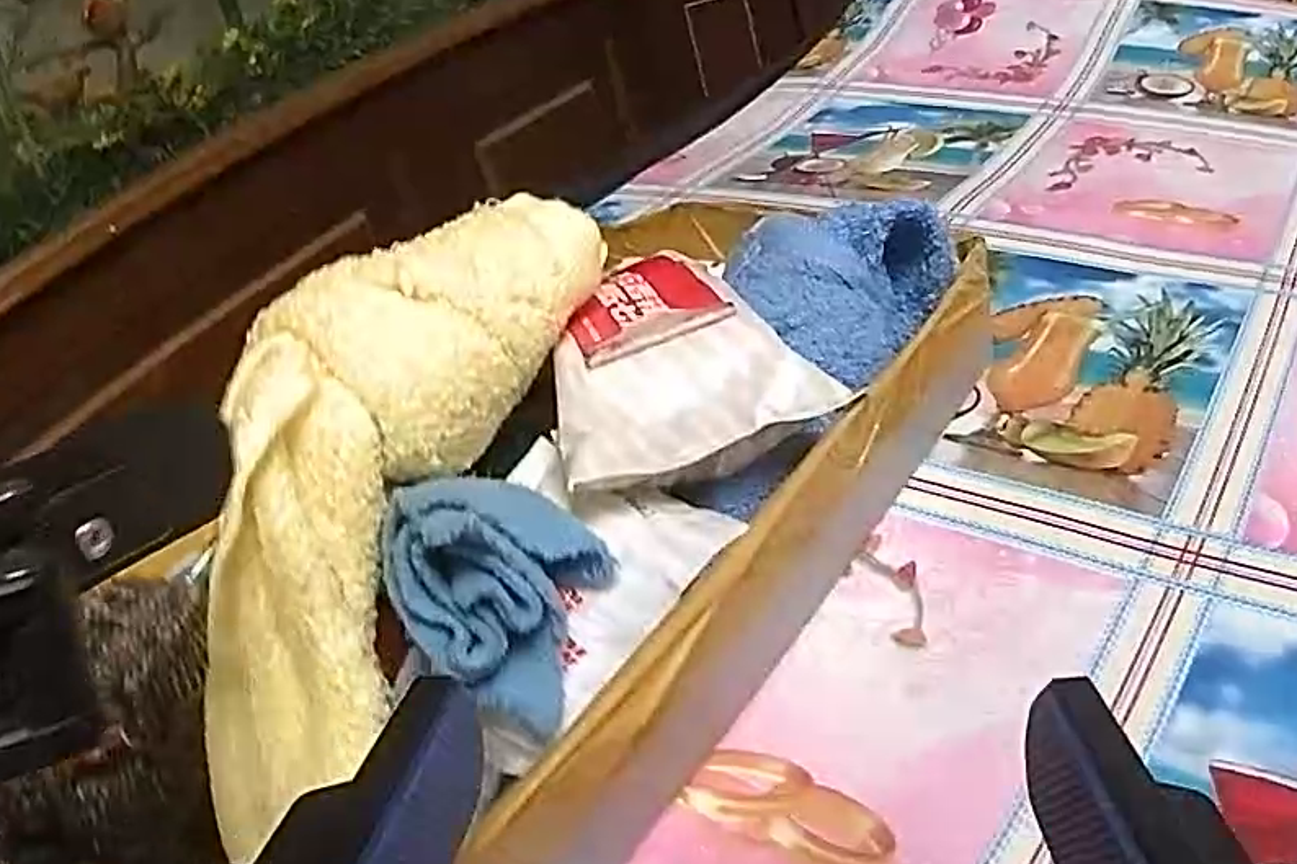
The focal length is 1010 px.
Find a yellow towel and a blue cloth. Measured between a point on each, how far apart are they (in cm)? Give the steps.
Yellow towel: at (378, 373), depth ≈ 20.7 cm
Blue cloth: at (479, 557), depth ≈ 18.9 cm
Difference across the image ≈ 4.6 cm
Depth difference = 20.7 - 18.9 = 1.8 cm
Distance = sqrt(difference across the image^2 + depth difference^2) = sqrt(4.6^2 + 1.8^2) = 4.9 cm
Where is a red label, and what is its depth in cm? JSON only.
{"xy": [650, 299], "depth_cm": 26.2}
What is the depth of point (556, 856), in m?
0.170
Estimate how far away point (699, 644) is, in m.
0.190
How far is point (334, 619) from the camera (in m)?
0.179
